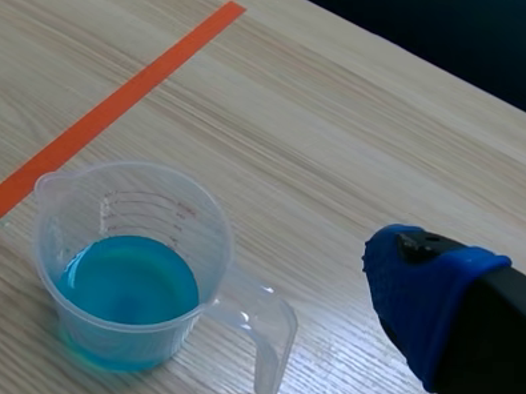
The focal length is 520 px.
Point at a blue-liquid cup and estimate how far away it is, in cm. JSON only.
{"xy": [95, 204], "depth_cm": 27.2}
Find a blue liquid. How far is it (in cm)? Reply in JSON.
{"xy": [124, 280], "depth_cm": 31.0}
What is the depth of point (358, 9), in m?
0.595
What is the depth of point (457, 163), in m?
0.446
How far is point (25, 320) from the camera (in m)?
0.300
